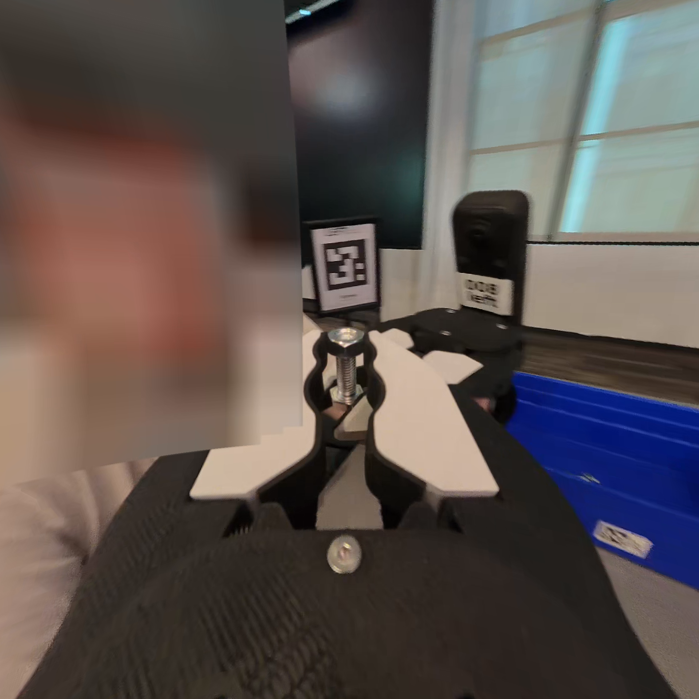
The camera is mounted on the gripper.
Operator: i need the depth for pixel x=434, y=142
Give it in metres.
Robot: 2.328 metres
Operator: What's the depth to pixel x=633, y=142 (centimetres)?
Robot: 197.9 centimetres
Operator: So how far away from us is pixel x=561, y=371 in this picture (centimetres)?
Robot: 206.7 centimetres
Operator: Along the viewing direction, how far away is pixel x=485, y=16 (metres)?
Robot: 2.085 metres
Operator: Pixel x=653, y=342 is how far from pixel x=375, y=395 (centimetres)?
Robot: 317.2 centimetres
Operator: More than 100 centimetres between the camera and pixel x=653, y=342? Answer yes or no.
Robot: yes
